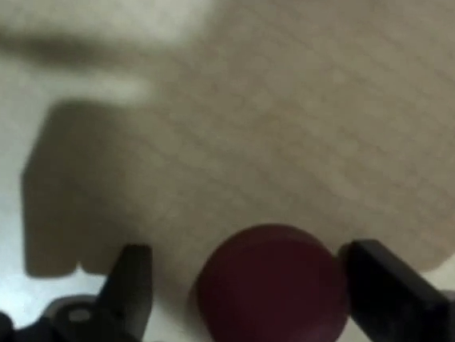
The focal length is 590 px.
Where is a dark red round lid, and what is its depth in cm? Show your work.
Position in the image: (273, 307)
Endpoints: (208, 330), (339, 264)
Apparent size = √((339 − 208)² + (330 − 264)²) = 147 px
True size ≈ 3.9 cm
Depth = focal length × true size / apparent size = 590 × 3.9 / 147 = 15.7 cm
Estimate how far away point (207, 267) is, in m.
0.16
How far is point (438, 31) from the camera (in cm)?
15.1
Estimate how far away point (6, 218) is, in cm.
15.9
